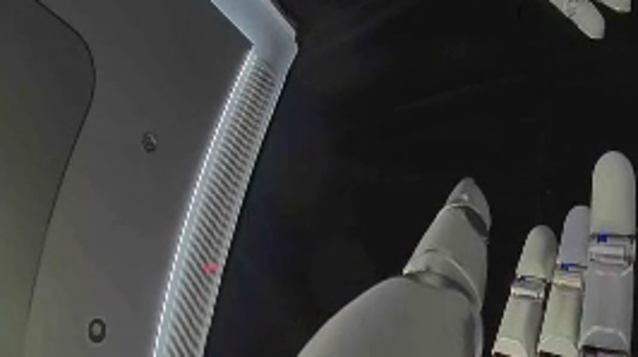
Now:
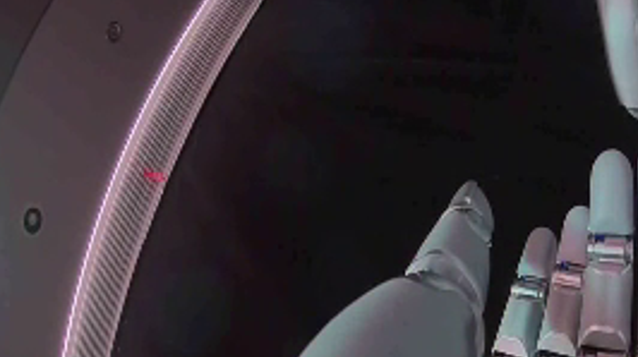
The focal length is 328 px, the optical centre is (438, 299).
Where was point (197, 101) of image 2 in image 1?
[240, 189]
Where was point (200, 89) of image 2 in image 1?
[240, 178]
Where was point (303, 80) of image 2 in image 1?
[337, 145]
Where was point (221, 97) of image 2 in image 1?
[262, 180]
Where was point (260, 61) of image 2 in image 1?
[293, 137]
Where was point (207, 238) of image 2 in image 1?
[267, 319]
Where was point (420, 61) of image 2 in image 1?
[449, 95]
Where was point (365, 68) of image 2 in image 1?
[396, 117]
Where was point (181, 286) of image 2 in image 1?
out of view
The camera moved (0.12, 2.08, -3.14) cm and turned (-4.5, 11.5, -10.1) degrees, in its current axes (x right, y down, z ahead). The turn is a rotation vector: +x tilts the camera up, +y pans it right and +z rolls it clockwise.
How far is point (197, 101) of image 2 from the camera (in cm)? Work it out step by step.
Same point in image 1: (240, 189)
Lens distortion: too large to triangulate
Estimated depth ~ 95.2 cm
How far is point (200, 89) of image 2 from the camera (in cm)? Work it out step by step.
Same point in image 1: (240, 178)
Lens distortion: too large to triangulate
Estimated depth ~ 95.0 cm
